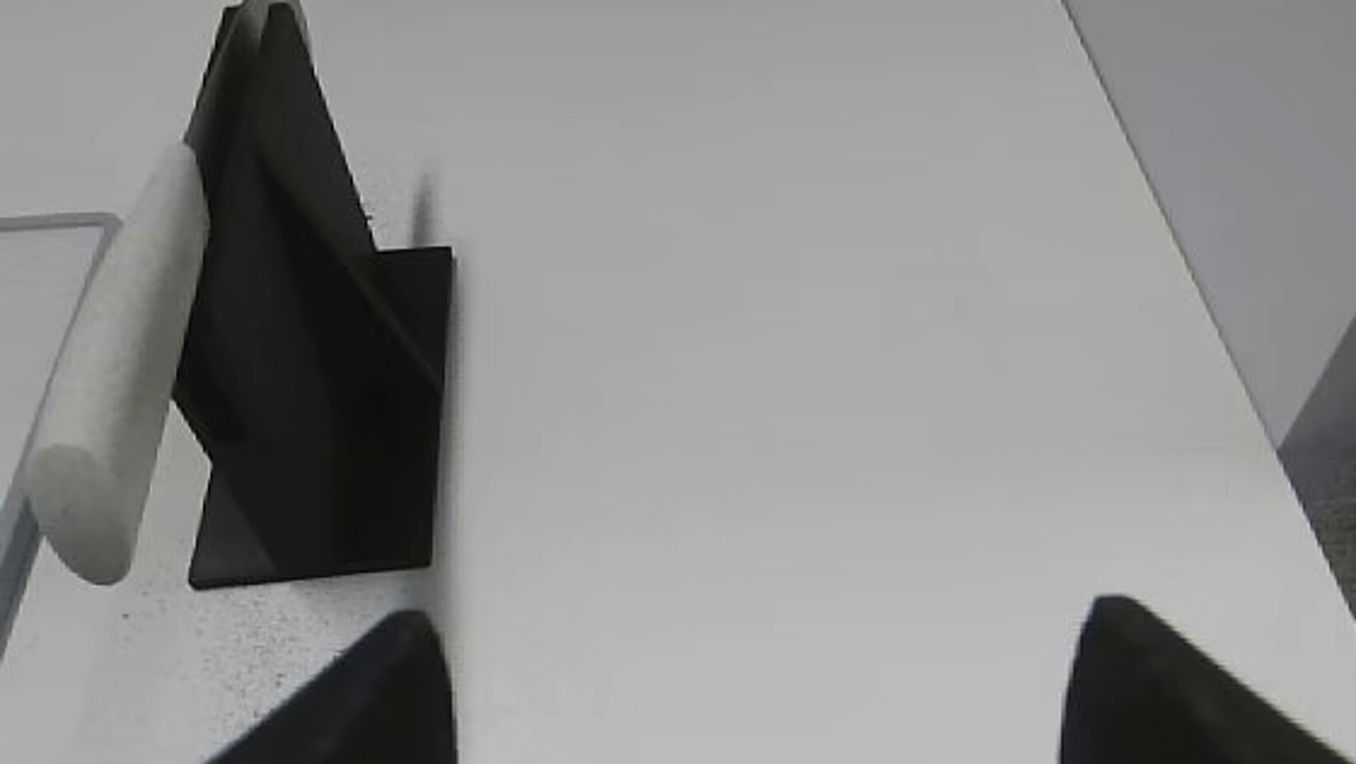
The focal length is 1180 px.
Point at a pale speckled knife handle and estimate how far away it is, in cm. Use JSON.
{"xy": [114, 371], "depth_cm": 26.3}
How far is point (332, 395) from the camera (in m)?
0.404
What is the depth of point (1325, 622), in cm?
39.0
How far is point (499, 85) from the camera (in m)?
0.559
